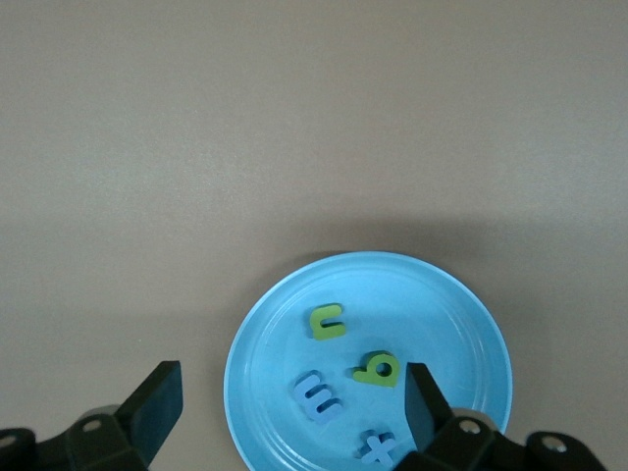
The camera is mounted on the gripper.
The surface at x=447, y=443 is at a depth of 9.7 centimeters.
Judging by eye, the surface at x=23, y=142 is 27.3 centimeters from the camera.
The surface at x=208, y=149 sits 27.5 centimeters from the camera.
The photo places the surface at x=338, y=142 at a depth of 27.4 centimeters.
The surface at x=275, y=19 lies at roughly 26.6 centimeters from the camera.
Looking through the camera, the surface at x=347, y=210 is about 27.8 centimeters away.
